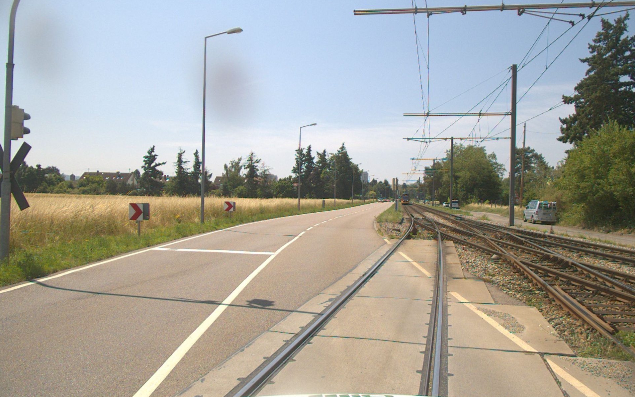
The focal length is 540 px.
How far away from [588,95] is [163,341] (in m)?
52.3

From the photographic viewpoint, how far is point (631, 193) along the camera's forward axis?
32.8 m

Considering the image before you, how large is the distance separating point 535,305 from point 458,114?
103ft

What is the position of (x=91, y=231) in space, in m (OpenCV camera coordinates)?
(-6.83, 0.95, 16.27)

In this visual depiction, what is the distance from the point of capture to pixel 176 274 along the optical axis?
34.3 ft

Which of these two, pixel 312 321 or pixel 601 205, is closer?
pixel 312 321

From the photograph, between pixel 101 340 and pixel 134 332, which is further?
pixel 134 332

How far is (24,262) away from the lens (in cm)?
1088

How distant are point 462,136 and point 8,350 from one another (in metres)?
35.6

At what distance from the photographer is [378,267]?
12.2 meters

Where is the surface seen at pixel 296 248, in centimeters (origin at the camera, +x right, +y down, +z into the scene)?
(-63, 142, 1582)

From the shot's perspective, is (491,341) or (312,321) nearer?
(491,341)

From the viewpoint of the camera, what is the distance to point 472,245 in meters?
20.2

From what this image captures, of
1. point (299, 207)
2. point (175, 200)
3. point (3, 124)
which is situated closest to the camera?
point (3, 124)

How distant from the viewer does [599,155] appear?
35285 millimetres

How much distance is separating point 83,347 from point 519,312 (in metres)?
5.65

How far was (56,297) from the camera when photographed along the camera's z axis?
793cm

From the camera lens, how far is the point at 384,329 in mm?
6414

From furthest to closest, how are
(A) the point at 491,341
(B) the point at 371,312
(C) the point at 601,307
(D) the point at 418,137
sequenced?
(D) the point at 418,137, (C) the point at 601,307, (B) the point at 371,312, (A) the point at 491,341

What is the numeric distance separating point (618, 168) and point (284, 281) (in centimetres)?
3018

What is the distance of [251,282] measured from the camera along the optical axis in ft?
31.9

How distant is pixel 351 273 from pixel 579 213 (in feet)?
121

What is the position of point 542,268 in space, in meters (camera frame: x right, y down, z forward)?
(5.64, 1.68, 13.40)
